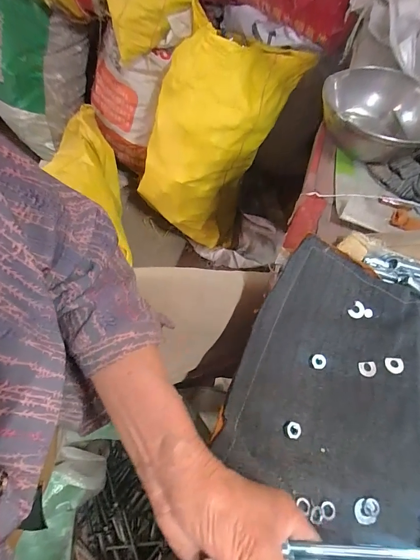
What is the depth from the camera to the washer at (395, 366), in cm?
33.0
